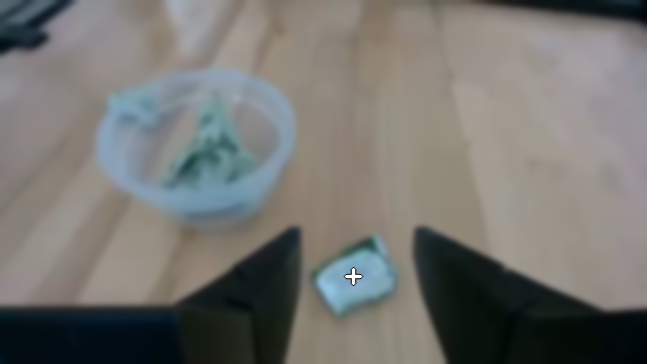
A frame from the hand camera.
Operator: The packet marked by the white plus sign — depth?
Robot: 18.5 centimetres
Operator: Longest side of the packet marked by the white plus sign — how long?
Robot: 4.4 centimetres
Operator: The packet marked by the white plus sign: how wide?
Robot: 3.1 centimetres
